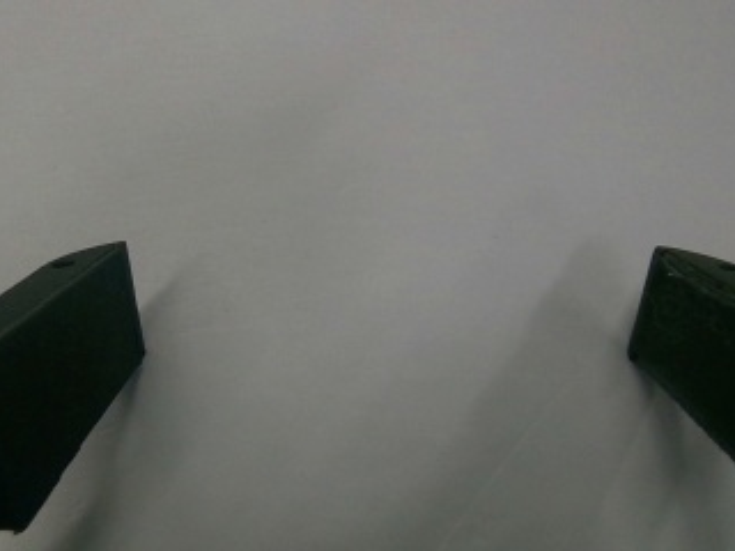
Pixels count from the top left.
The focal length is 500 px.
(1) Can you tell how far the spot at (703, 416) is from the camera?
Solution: Roughly 2.9in.
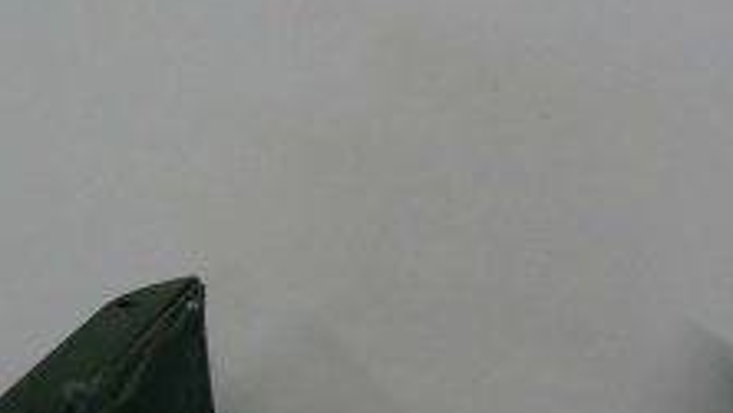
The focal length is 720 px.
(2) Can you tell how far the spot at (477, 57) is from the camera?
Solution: Roughly 5.6in.
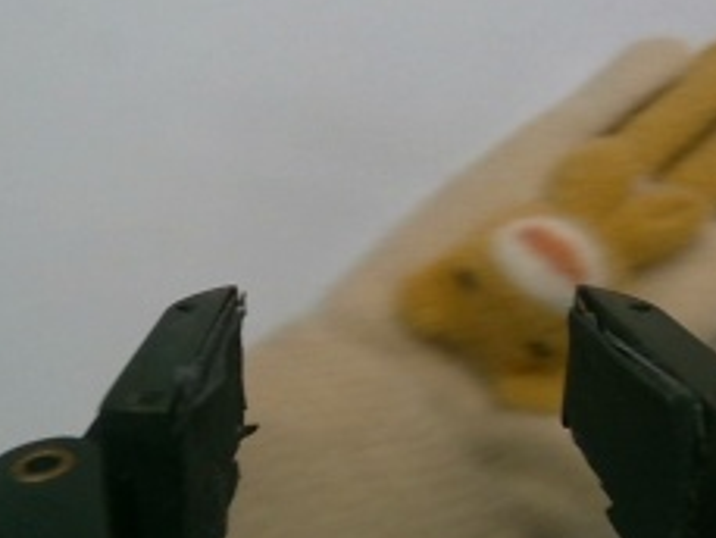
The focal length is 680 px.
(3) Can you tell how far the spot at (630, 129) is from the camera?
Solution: Roughly 7.5in.
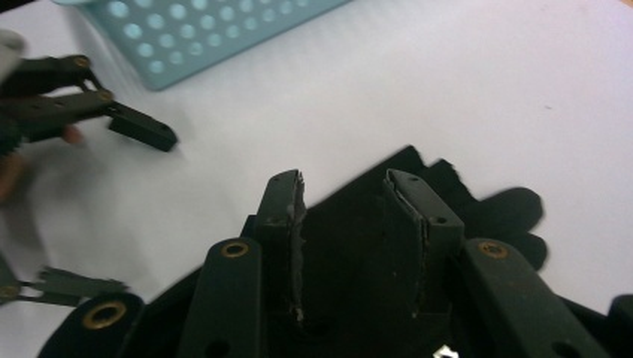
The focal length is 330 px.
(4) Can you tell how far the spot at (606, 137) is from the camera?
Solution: Roughly 8.3in.
